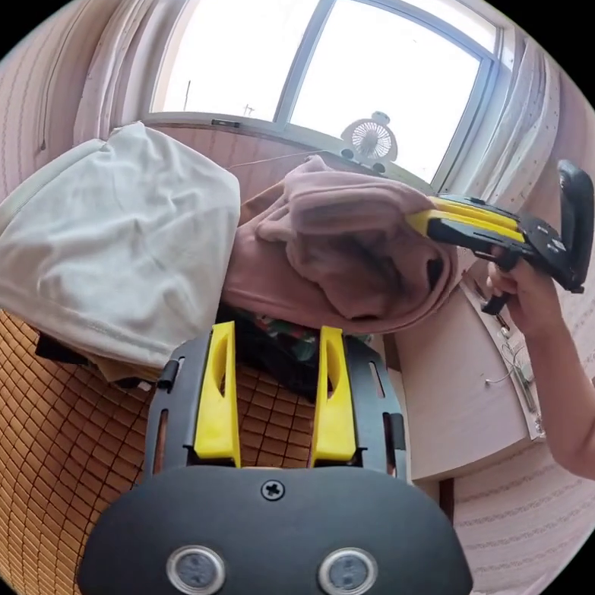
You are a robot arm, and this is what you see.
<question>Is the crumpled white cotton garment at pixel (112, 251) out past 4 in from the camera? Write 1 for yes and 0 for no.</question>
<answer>1</answer>
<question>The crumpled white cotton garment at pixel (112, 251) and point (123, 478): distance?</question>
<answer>The 3D distance between the crumpled white cotton garment at pixel (112, 251) and point (123, 478) comes to 14.3 in.</answer>
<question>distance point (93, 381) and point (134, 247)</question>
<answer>The segment joining point (93, 381) and point (134, 247) has a length of 12.3 in.</answer>
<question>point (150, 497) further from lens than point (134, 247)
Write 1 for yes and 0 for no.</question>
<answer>0</answer>
